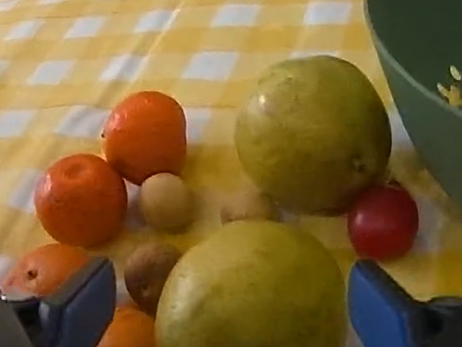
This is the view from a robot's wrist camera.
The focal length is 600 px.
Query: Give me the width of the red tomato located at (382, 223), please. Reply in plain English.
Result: To grasp the red tomato located at (382, 223), the gripper must open about 3 centimetres.
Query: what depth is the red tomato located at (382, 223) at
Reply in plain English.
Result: The red tomato located at (382, 223) lies at roughly 22 centimetres from the camera.
